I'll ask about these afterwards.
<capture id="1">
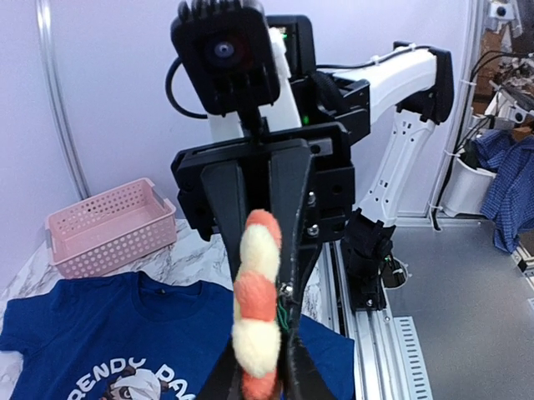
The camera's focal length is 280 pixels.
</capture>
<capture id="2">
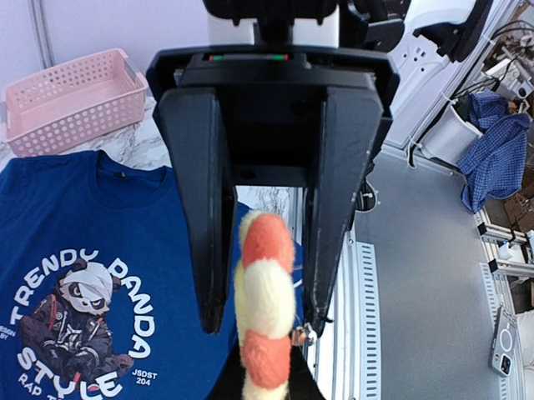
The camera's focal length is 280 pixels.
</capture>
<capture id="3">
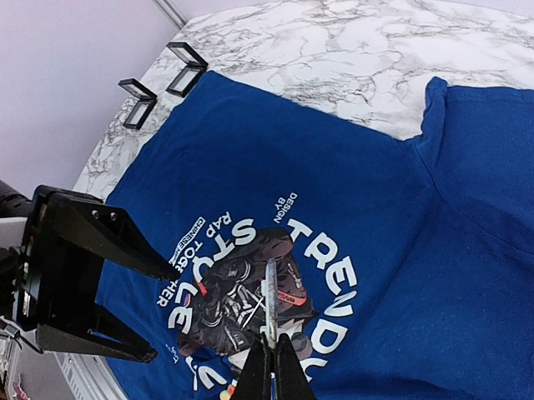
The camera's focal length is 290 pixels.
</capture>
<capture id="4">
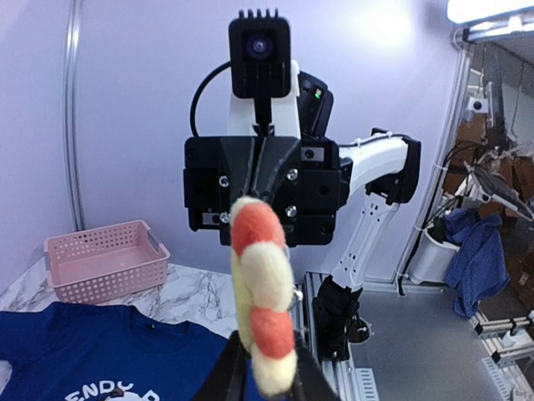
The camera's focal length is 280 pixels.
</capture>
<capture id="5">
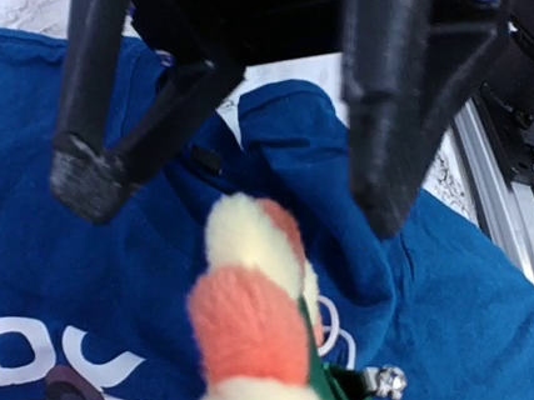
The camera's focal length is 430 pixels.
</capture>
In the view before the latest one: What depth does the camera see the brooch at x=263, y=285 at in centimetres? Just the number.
6.4
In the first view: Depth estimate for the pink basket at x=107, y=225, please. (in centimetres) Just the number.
67.0
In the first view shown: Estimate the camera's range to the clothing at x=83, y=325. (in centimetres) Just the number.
40.8
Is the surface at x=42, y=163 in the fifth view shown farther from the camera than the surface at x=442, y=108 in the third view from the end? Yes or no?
no
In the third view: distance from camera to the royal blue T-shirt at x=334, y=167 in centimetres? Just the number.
28.9
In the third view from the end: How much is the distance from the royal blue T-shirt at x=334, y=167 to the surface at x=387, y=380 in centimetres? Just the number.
21.0
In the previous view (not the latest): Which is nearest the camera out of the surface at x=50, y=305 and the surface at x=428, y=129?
surface at x=50, y=305
